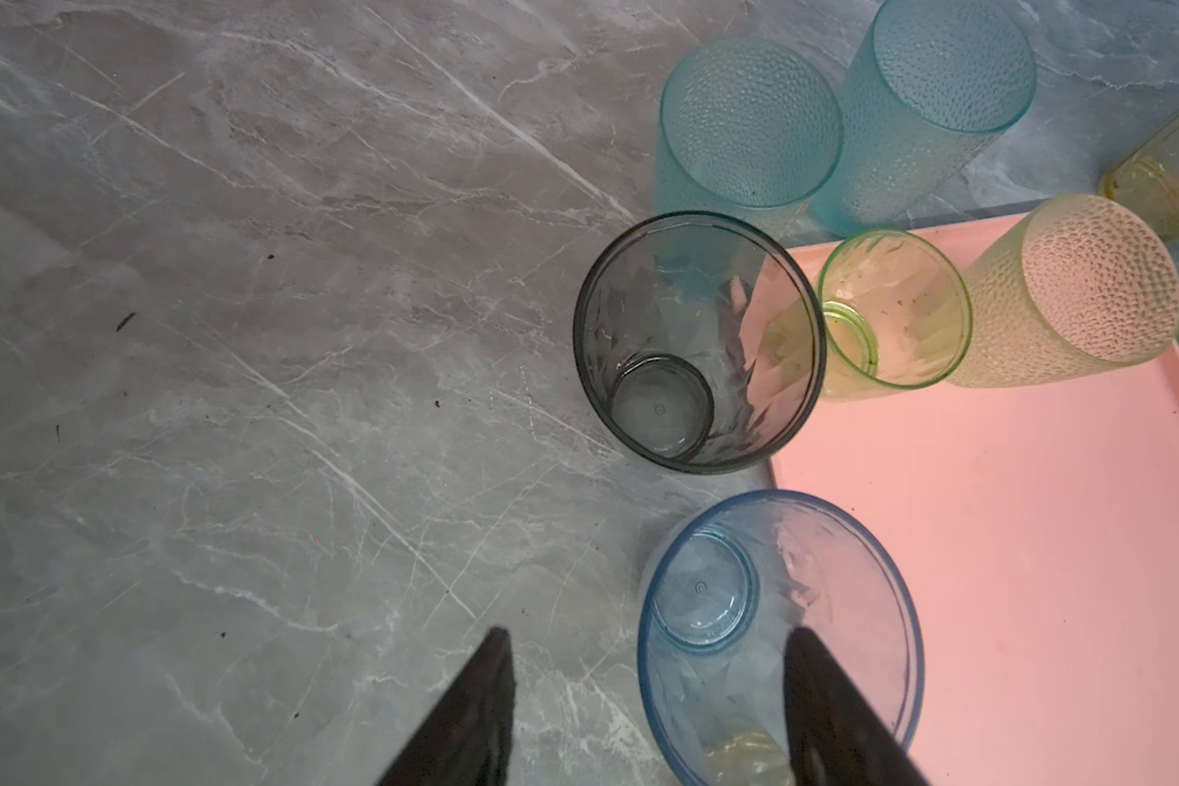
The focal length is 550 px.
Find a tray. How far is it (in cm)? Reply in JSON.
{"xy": [1127, 715], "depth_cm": 28.8}
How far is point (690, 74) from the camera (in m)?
0.233
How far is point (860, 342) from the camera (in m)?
0.321
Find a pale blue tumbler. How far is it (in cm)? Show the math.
Location: (943, 71)
Endpoints: (857, 50), (957, 169)
Size in the image = sqrt((957 - 857)^2 + (169 - 50)^2) = 155 px
Real size ≈ 7.0 cm
Depth = focal length * real size / size in the image = 550 * 7.0 / 155 = 24.8 cm
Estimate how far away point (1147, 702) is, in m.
0.291
